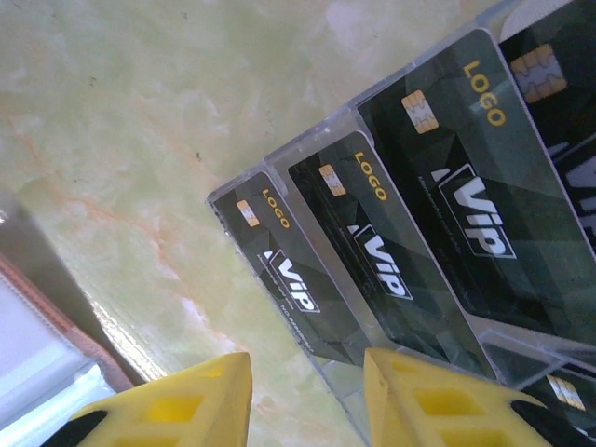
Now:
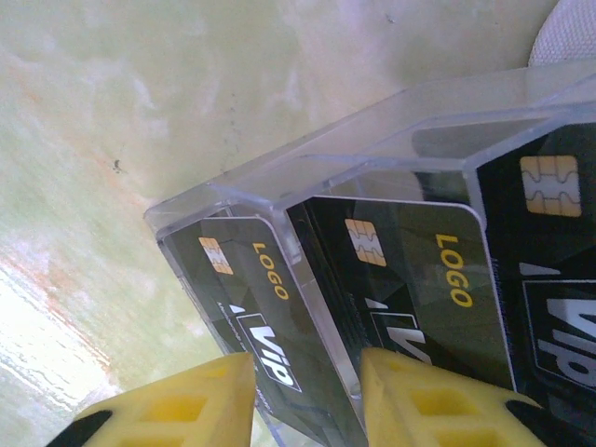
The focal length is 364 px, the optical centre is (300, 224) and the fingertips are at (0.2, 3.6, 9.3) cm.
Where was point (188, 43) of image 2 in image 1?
[238, 73]
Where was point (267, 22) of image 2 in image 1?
[288, 52]
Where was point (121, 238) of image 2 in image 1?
[202, 205]
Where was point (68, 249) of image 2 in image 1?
[171, 213]
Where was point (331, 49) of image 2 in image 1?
[334, 63]
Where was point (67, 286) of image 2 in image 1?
[170, 239]
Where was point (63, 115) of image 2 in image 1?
[167, 127]
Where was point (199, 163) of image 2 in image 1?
[250, 150]
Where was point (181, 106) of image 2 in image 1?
[236, 114]
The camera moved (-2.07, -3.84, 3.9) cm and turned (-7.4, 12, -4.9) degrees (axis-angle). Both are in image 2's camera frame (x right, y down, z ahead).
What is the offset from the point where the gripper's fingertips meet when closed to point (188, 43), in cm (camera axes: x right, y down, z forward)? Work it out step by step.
In image 1: (238, 73)
Lens distortion: small
With the camera's turn undone = (238, 73) rotated by (7.4, -12, 4.9) degrees = (165, -6)
Shift in y = -6 - 43 = -49 px
Pixels from centre = -6 - 224 = -230 px
Depth = (focal length * move down - pixels from centre * move ahead) / shift = (364 * (-3.84) - (-230) * 3.9) / (-49) = (-1397.76 - (-897)) / (-49) = -500.76 / (-49) = 10.2 cm
Right of the camera = (x - centre x) * depth / focal length = (188 - 300) * 10.2 / 364 = -3.1 cm
Down from the camera = (y - centre y) * depth / focal length = (43 - 224) * 10.2 / 364 = -5.1 cm
From the fingertips = (right, down, depth) - fingertips = (-3.1, -5.1, 10.2) - (0.2, 3.6, 9.3) = (-3.3, -8.7, 0.9) cm
Is that point where the fingertips would close? no
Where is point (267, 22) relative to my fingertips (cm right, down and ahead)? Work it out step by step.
In image 1: (288, 52)
Lens distortion: small
With the camera's turn undone = (288, 52) rotated by (7.4, -12, 4.9) degrees = (225, -19)
Shift in x = 225 - 267 = -42 px
Pixels from centre = 225 - 300 = -75 px
Depth = (focal length * move right - pixels from centre * move ahead) / shift = (364 * (-2.07) - (-75) * 3.9) / (-42) = (-753.48 - (-292.5)) / (-42) = -460.98 / (-42) = 11.0 cm
Right of the camera = (x - centre x) * depth / focal length = (267 - 300) * 11.0 / 364 = -1.0 cm
Down from the camera = (y - centre y) * depth / focal length = (22 - 224) * 11.0 / 364 = -6.1 cm
From the fingertips = (right, down, depth) - fingertips = (-1.0, -6.1, 11.0) - (0.2, 3.6, 9.3) = (-1.2, -9.7, 1.7) cm
Is that point where the fingertips would close? no
